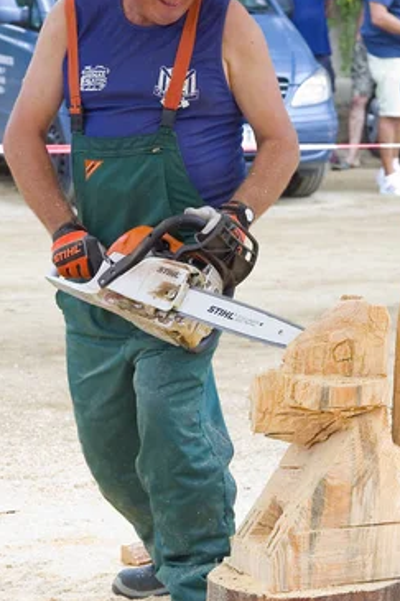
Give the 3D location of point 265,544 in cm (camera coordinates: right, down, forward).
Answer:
(15, 56, 729)

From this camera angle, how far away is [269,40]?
26.0 metres

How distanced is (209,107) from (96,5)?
0.42 metres

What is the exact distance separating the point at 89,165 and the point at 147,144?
0.20 meters

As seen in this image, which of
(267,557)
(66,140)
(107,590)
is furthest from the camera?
(66,140)

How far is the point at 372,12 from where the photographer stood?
26653 millimetres

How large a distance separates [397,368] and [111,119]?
1118 mm

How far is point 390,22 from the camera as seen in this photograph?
26511 millimetres

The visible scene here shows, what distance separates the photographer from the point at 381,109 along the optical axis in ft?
89.0

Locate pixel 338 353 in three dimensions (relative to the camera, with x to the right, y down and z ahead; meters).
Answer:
(0.32, 0.12, 7.24)

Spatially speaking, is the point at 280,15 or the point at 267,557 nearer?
the point at 267,557

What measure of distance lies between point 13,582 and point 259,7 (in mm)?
17609

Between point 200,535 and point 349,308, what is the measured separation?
4.10ft

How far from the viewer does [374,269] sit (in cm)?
2080

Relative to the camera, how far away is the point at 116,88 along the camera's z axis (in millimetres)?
8215

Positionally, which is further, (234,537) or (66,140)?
(66,140)

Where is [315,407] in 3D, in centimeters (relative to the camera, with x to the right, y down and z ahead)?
(26, 24, 716)

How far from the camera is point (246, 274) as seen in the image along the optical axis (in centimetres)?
820

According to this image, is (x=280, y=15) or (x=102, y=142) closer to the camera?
(x=102, y=142)

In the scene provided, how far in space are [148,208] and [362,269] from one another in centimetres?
1260

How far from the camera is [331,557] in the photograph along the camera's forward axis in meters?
7.20

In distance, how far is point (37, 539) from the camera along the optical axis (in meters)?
10.7

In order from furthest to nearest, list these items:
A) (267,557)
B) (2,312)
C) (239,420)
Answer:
(2,312) → (239,420) → (267,557)
